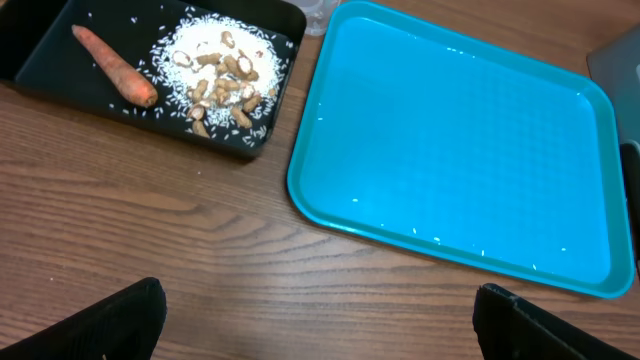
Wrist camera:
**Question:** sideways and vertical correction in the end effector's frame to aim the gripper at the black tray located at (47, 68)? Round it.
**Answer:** Move the gripper 28 centimeters to the left and 3 centimeters up.

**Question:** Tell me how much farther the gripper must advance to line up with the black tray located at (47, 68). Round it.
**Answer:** Looks like 27 centimeters.

